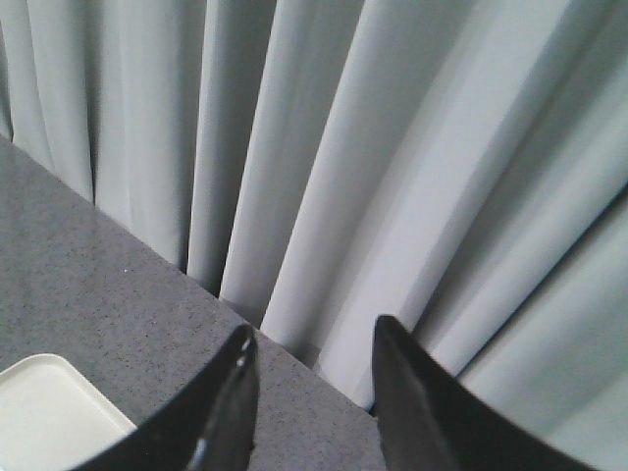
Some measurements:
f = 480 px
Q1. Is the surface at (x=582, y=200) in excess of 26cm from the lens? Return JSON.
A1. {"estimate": true}

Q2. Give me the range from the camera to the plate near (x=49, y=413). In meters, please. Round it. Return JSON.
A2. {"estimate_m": 0.52}

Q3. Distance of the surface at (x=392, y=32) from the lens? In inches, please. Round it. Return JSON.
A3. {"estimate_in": 16}

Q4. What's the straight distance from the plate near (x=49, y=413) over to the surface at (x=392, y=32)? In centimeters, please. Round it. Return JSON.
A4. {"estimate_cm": 51}

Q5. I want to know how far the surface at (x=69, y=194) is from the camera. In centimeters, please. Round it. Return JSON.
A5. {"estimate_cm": 79}

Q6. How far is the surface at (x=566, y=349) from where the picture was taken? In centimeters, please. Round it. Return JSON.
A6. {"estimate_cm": 45}

